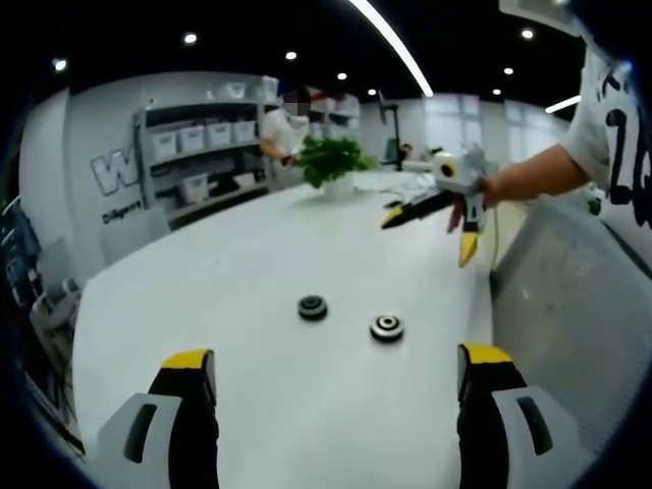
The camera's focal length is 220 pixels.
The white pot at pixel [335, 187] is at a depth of 93.5 cm.
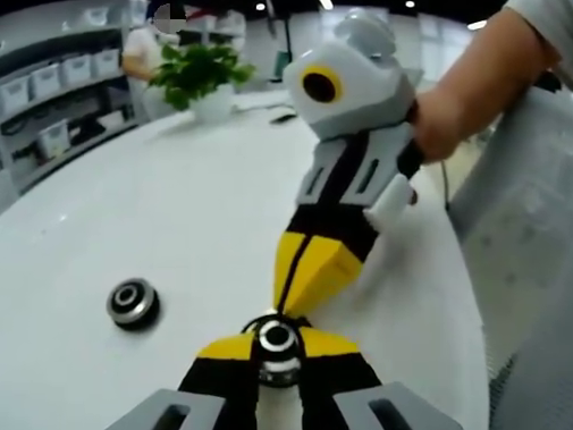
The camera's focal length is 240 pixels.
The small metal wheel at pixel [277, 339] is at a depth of 11.8 cm.
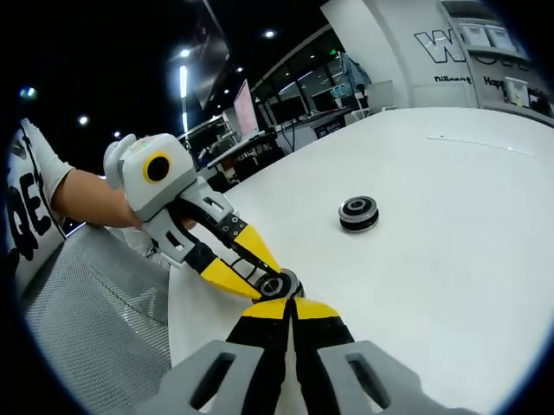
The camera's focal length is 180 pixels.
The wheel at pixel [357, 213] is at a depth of 16.7 cm.
